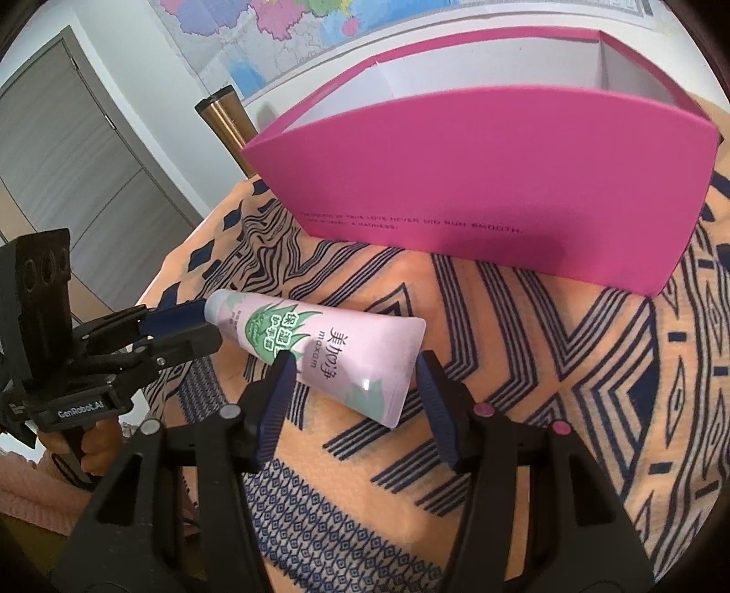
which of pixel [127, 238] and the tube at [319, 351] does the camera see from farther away pixel [127, 238]
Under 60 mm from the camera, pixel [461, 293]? no
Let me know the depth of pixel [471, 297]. 147 mm
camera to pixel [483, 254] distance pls 154 mm
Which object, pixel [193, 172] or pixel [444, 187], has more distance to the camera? pixel [193, 172]
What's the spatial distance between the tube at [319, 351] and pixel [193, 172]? 1294 mm
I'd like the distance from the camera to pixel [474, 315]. 140 mm
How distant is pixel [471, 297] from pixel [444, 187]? 62 mm
